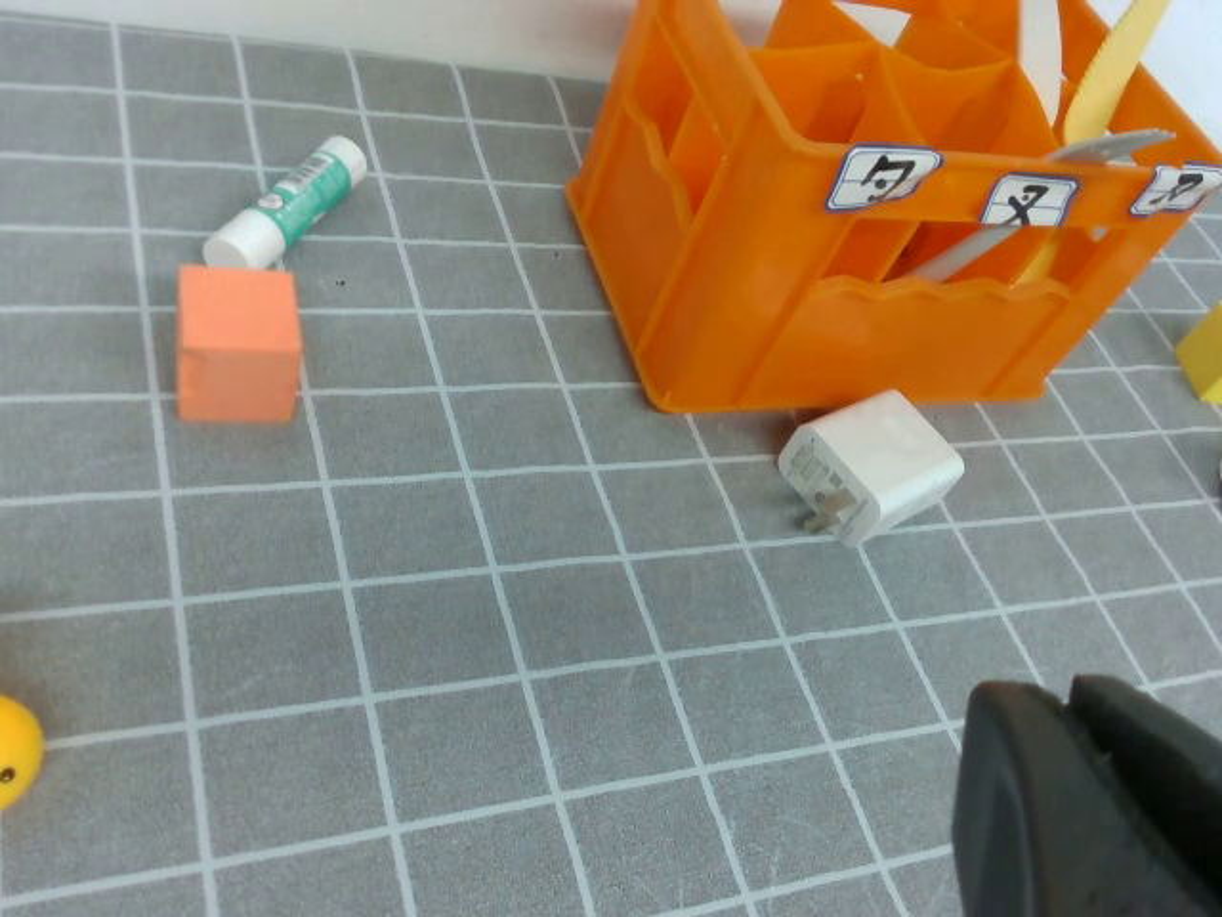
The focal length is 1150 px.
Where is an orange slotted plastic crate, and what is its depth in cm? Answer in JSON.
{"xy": [800, 287], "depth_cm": 38.5}
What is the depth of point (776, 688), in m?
0.371
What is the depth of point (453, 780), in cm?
31.9
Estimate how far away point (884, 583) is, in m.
0.414
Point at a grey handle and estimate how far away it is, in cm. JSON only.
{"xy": [974, 251], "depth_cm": 41.6}
